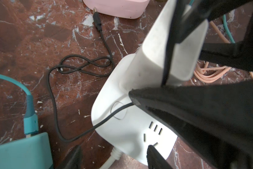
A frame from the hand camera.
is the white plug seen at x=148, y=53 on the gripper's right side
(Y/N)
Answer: Y
